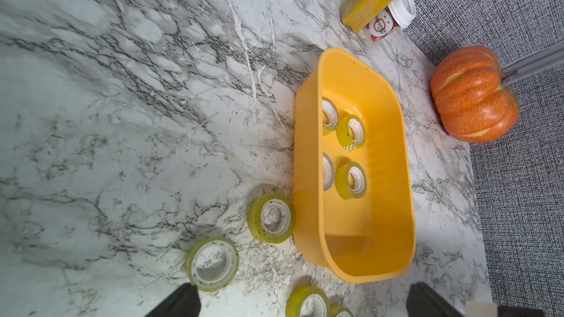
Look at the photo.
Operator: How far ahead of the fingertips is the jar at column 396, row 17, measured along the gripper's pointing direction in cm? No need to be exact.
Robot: 37
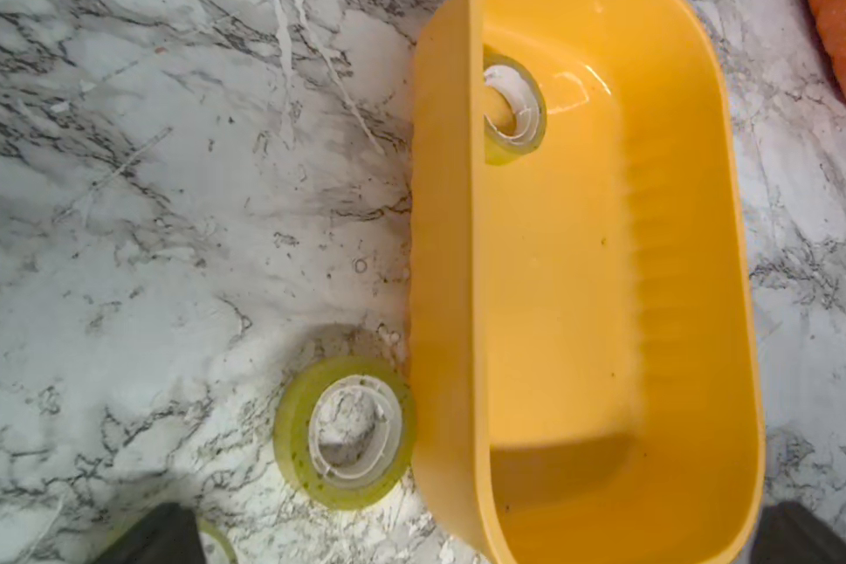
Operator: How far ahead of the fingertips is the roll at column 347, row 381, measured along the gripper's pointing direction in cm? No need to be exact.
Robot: 9
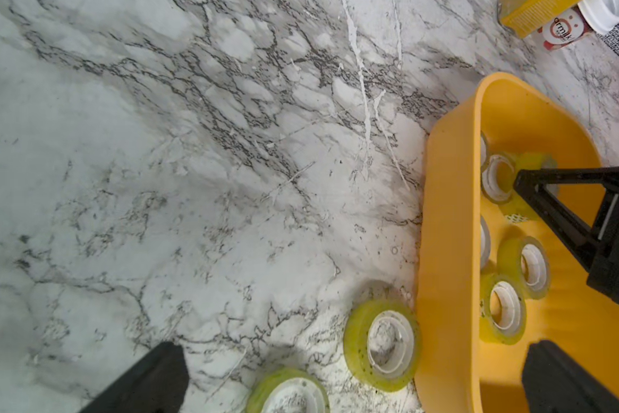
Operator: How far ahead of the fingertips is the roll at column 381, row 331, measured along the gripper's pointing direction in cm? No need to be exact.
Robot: 9
